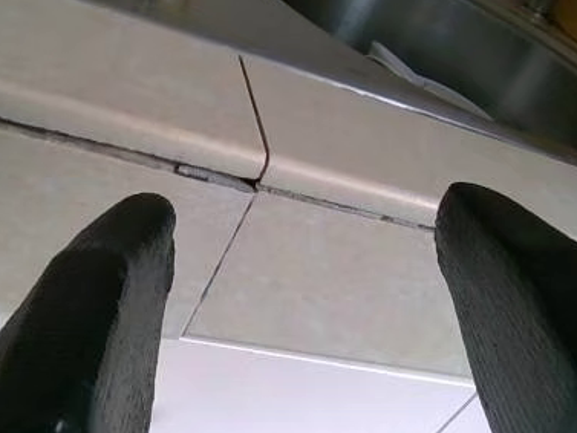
Query: Which is closer to where the photo was taken from, the surface at (234, 3) or the surface at (215, 167)?
Result: the surface at (215, 167)
Query: Which is closer to where the photo was taken from, the surface at (293, 150) or the surface at (441, 20)?
Result: the surface at (293, 150)
Query: Which is closer to where the photo was taken from, the surface at (412, 351) or the surface at (8, 256)?
Result: the surface at (8, 256)
